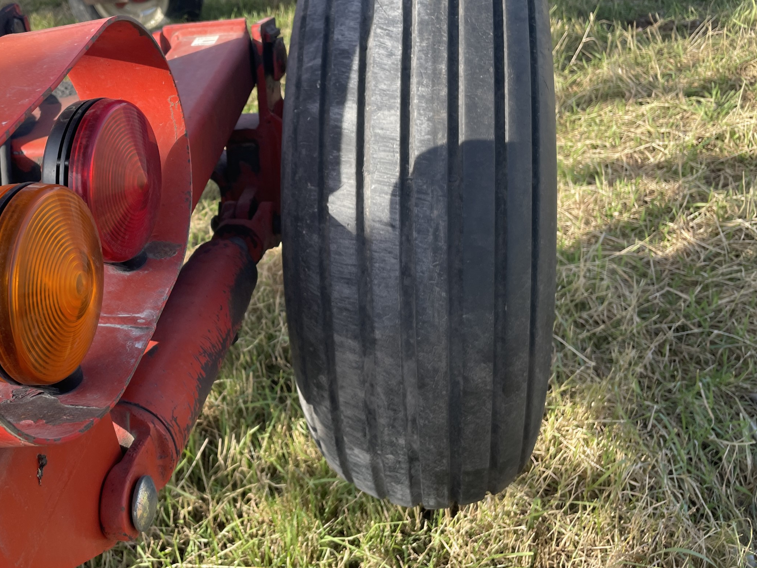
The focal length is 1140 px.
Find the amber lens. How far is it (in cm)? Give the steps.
Location: (43, 284)
Endpoints: (37, 385), (48, 185)
Apparent span = √((48 − 37)² + (385 − 185)²) = 200 px
Real span ≈ 10.7 cm
Depth = focal length × real span ÷ apparent span = 1140 × 10.7 ÷ 200 = 61.0 cm
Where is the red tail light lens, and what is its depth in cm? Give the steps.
Location: (110, 171)
Endpoints: (87, 101), (137, 254)
Apparent span = √((137 − 87)² + (254 − 101)²) = 161 px
Real span ≈ 10.4 cm
Depth = focal length × real span ÷ apparent span = 1140 × 10.4 ÷ 161 = 73.6 cm
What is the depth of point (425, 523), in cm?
99.4
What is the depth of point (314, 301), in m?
0.836
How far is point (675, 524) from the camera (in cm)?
95.9
